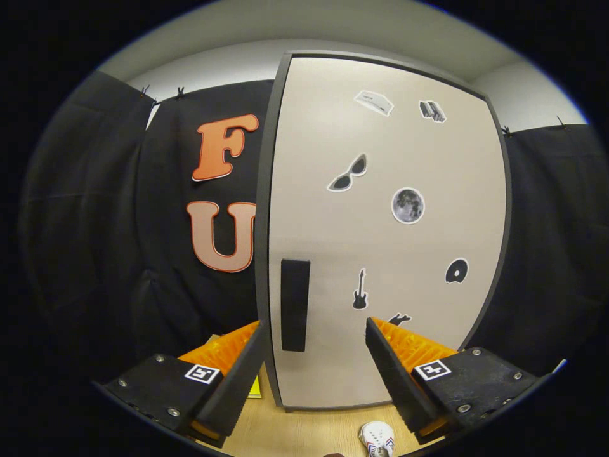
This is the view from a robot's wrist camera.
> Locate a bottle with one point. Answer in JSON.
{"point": null}
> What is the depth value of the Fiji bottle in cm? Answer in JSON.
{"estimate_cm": null}
> Where in the image can you see a dark vertical handle? Answer in JSON.
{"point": [295, 304]}
> What's the camera depth reading for the spot at (354, 101) in cm? Answer in JSON.
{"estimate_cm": 21.1}
> Distance, the spot at (345, 173) to the spot at (188, 116) in cm? Answer in JSON.
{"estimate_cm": 97.5}
